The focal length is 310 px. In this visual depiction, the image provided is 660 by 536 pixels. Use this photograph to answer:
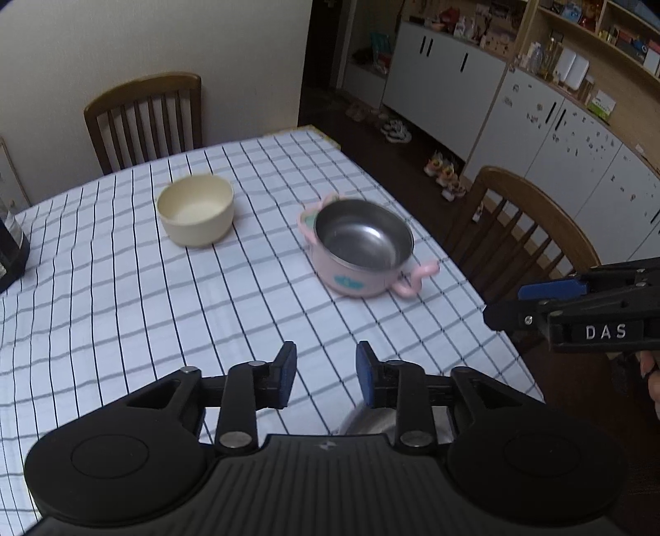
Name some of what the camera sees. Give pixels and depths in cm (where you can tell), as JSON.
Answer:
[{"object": "steel bowl", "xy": [371, 421]}, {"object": "pink handled bowl", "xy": [363, 248], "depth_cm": 41.9}, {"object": "cream bowl", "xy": [196, 210], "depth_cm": 44.7}]

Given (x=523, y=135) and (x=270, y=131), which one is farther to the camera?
(x=523, y=135)

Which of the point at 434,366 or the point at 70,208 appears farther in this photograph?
the point at 70,208

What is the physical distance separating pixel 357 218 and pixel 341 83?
9.884 feet

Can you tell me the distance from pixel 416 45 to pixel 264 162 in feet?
7.030

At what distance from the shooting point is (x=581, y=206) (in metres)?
1.274

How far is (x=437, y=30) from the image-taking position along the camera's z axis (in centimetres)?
167.1

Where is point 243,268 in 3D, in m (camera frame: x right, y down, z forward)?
(-0.112, -0.008, 0.403)

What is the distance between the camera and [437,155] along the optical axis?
2133 mm

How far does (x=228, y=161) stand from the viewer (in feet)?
1.815

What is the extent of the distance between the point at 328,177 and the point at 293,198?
97 millimetres

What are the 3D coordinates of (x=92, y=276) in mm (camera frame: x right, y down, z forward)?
(-339, 4, 353)

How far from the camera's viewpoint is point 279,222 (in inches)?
18.40

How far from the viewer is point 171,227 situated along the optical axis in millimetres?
368

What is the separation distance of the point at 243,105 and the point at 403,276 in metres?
1.119

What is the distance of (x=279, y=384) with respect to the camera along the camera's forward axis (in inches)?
3.74

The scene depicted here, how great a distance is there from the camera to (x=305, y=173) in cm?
55.6

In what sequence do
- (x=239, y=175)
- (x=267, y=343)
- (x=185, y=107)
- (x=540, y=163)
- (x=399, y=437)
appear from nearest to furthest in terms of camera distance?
(x=399, y=437) < (x=267, y=343) < (x=239, y=175) < (x=185, y=107) < (x=540, y=163)
